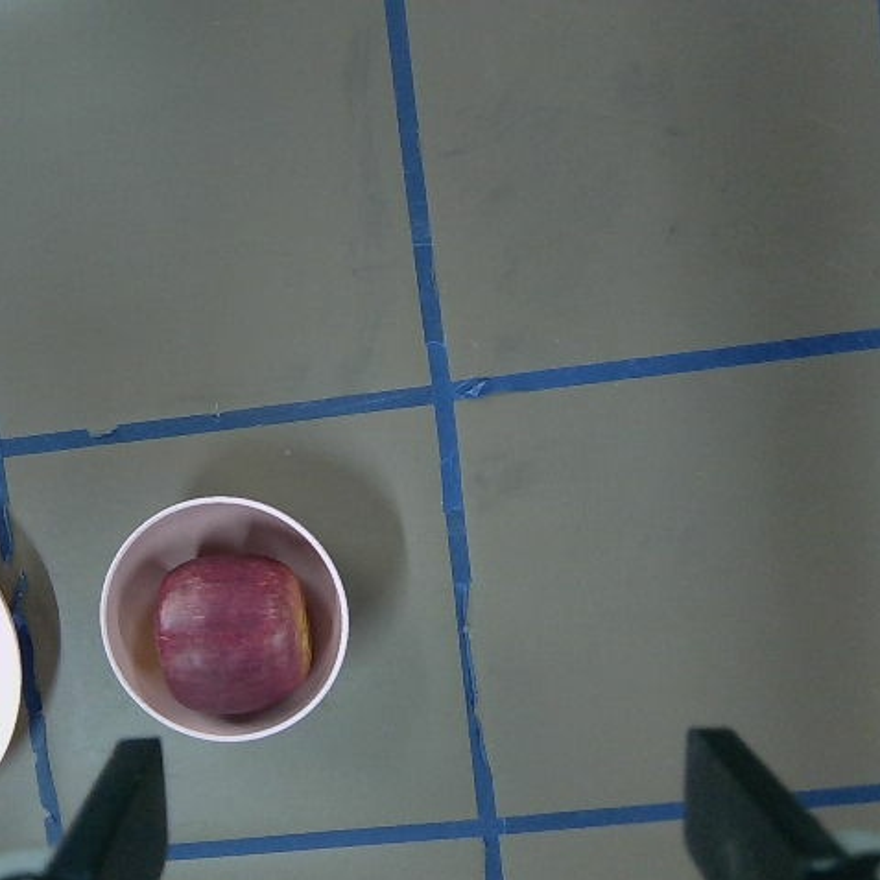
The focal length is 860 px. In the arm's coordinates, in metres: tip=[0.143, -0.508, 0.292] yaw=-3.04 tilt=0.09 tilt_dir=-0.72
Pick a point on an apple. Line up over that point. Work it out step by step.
Apple: at (231, 613)
Spot straight below the gripper: (420, 534)
Offset right in the image ≈ -0.089 m
Offset up in the image ≈ -0.029 m
Image right, in the arm's axes = (cos(yaw), sin(yaw)) = (cos(-3.04), sin(-3.04)) = (-0.995, -0.101)
Image up, in the arm's axes = (-sin(yaw), cos(yaw)) = (0.101, -0.995)
Move = offset right * image right + offset up * image up = -0.089 * (-0.995, -0.101) + (-0.029) * (0.101, -0.995) = (0.086, 0.038) m
New position = tip + move = (0.143, -0.508) + (0.086, 0.038) = (0.229, -0.470) m
Distance to move = sqrt(0.086^2 + 0.038^2) = 0.094 m
Lined up before moving (within 0.02 m)? 0.094 >= 0.02, so no
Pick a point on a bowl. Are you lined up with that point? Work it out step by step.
Bowl: at (224, 524)
Spot straight below the gripper: (420, 534)
Offset right in the image ≈ -0.100 m
Offset up in the image ≈ 0.009 m
Image right, in the arm's axes = (cos(yaw), sin(yaw)) = (cos(-3.04), sin(-3.04)) = (-0.995, -0.101)
Image up, in the arm's axes = (-sin(yaw), cos(yaw)) = (0.101, -0.995)
Move = offset right * image right + offset up * image up = -0.100 * (-0.995, -0.101) + 0.009 * (0.101, -0.995) = (0.100, 0.001) m
New position = tip + move = (0.143, -0.508) + (0.100, 0.001) = (0.243, -0.507) m
Distance to move = sqrt(0.100^2 + 0.001^2) = 0.100 m
Lined up (within 0.02 m)? 0.100 >= 0.02, so no
